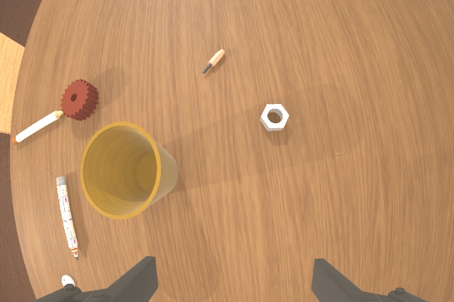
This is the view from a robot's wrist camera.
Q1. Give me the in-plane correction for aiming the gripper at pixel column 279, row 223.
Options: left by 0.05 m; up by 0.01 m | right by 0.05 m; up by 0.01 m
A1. right by 0.05 m; up by 0.01 m

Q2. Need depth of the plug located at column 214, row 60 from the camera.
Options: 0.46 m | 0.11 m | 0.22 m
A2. 0.22 m

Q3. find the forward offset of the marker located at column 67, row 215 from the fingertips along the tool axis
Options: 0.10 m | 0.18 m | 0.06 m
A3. 0.10 m

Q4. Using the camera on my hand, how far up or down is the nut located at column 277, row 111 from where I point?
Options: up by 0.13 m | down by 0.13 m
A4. up by 0.13 m

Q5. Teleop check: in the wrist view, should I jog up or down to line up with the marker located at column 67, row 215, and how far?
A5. up by 0.01 m

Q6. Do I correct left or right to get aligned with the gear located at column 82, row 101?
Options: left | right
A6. left

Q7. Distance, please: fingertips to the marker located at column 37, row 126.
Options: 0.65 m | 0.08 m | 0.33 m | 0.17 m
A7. 0.33 m

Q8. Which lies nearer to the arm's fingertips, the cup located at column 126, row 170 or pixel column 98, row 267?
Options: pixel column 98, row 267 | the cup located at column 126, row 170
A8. the cup located at column 126, row 170

